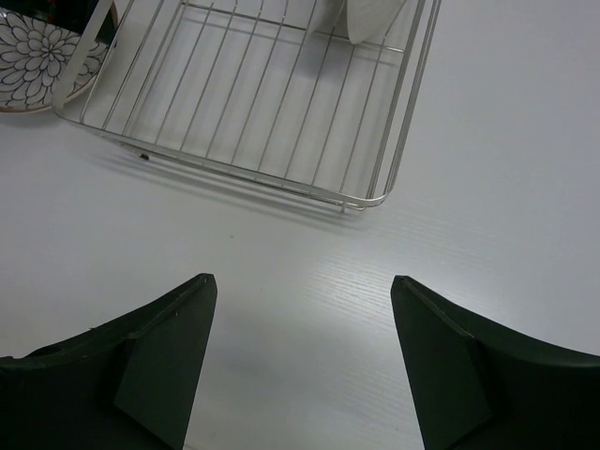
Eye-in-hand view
The camera sees the spot at [502, 146] at a depth of 40.7 centimetres.
When the spot at [419, 326] and the spot at [206, 262] are compared by distance to the camera, the closer is the spot at [419, 326].
Of the spot at [70, 297] and the spot at [201, 52], the camera is farther from the spot at [201, 52].
From the viewpoint of this photo, the spot at [101, 370] is 6.9 centimetres away.
The spot at [466, 115] is at a depth of 41.7 centimetres.
The real-world distance between the spot at [419, 326] and the spot at [466, 115] is approximately 37.4 centimetres.
